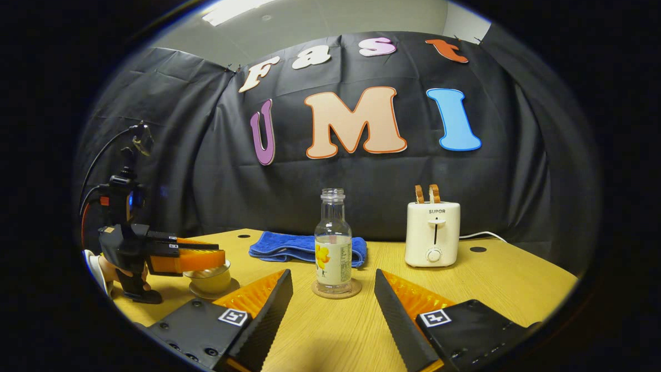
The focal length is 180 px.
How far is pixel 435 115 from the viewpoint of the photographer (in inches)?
20.10

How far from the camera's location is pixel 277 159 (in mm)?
734

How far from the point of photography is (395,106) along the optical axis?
56.3 centimetres

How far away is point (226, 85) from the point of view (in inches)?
34.80

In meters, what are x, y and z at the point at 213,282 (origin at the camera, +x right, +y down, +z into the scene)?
(-0.179, 0.158, 0.179)

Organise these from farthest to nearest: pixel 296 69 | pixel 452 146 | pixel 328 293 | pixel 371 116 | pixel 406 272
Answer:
pixel 296 69 → pixel 371 116 → pixel 452 146 → pixel 406 272 → pixel 328 293

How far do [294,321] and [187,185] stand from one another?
35.43 inches

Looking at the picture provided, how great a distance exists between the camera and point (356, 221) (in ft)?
2.036

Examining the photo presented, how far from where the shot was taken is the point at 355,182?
0.614 meters

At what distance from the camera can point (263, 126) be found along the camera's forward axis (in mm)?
758

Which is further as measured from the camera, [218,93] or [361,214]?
[218,93]

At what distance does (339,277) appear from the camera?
0.808 feet

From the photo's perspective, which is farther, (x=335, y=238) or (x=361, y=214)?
(x=361, y=214)

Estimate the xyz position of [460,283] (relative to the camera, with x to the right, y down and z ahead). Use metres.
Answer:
(0.246, 0.207, 0.213)

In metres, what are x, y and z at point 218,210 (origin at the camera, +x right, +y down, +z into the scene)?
(-0.605, 0.136, 0.796)

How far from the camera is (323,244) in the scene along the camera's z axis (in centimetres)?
25.3

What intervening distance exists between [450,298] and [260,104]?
3.587 ft

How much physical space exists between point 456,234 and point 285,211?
637 mm

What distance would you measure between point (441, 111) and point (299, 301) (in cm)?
75.7

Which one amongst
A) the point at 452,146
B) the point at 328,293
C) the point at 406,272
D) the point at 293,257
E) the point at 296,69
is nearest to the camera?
the point at 328,293

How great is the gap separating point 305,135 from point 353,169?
0.254m

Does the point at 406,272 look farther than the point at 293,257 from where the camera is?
No

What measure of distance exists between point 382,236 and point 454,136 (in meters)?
0.492
